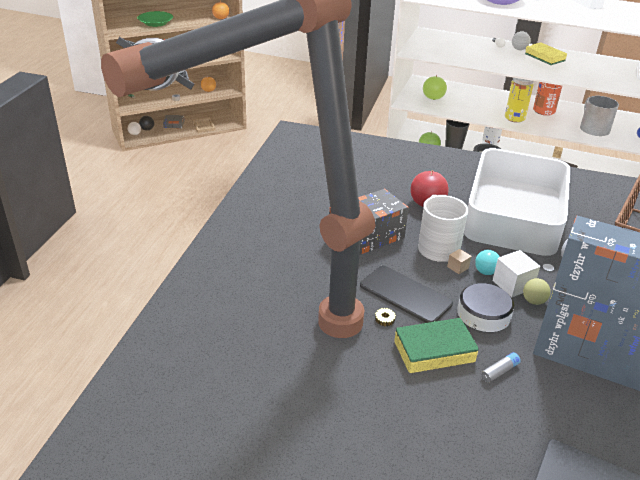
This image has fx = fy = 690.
(1) closer to camera: the spot at pixel (590, 351) or the spot at pixel (353, 124)?
Solution: spot at pixel (590, 351)
(2) i need the depth for the block at (515, 272)
Use cm. Leave out the unit.
Solution: 112.5
(3) From the camera, how far is the ball at (536, 291)? Use cm. Leave out the unit.
Solution: 111.1
(4) What's the distance from my viewpoint to the mug at (442, 231)? Use cm. Leave out the unit.
Solution: 118.2
